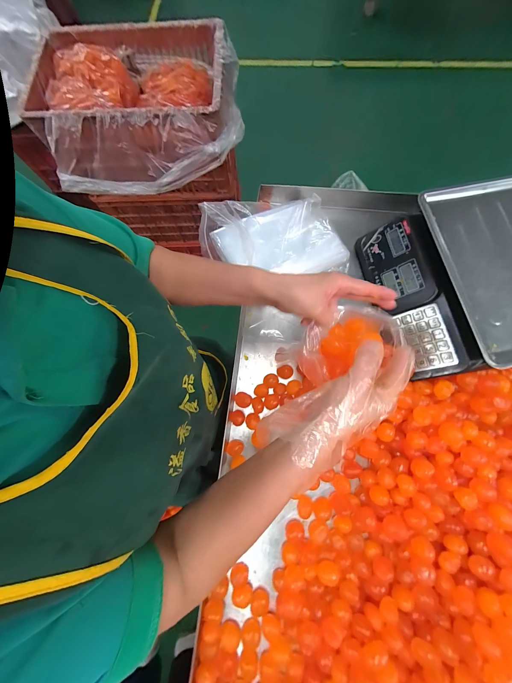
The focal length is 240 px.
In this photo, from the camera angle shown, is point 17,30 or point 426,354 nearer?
point 426,354

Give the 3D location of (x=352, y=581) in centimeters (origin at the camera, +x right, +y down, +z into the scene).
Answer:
(15.7, 39.2, 39.3)

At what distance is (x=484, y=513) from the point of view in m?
0.367

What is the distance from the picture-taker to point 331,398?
0.251 m

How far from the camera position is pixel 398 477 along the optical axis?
0.407 m

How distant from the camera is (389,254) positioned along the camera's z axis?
49.8cm

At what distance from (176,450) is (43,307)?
167 mm

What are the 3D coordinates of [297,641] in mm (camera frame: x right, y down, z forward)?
(65, 474, 380)

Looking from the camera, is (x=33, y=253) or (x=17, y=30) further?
(x=17, y=30)

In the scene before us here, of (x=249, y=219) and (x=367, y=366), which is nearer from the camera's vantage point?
(x=367, y=366)

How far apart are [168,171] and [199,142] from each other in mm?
102

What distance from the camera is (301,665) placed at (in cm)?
37.5

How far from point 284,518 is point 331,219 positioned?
2.146 ft

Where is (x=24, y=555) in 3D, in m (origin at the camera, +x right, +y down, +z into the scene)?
(-0.129, 0.120, 0.134)

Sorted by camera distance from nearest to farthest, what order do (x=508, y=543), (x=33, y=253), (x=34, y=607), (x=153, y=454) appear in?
(x=34, y=607) → (x=33, y=253) → (x=153, y=454) → (x=508, y=543)

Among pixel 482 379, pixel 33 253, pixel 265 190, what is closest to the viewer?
pixel 33 253

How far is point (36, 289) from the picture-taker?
180mm

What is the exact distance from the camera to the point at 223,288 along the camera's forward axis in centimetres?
31.7

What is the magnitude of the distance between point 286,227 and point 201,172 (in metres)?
0.265

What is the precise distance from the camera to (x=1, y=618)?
0.122m

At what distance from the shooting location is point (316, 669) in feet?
1.176

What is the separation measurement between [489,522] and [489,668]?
163mm

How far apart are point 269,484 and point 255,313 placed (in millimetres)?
359
